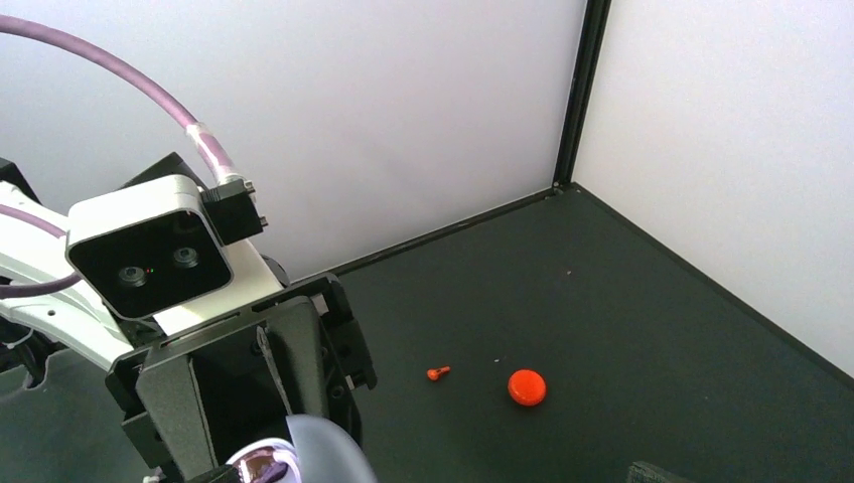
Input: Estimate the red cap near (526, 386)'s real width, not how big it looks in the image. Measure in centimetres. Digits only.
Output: 4.8
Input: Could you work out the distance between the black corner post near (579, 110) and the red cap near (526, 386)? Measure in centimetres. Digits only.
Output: 58.8
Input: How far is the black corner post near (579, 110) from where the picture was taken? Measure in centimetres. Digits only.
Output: 89.1
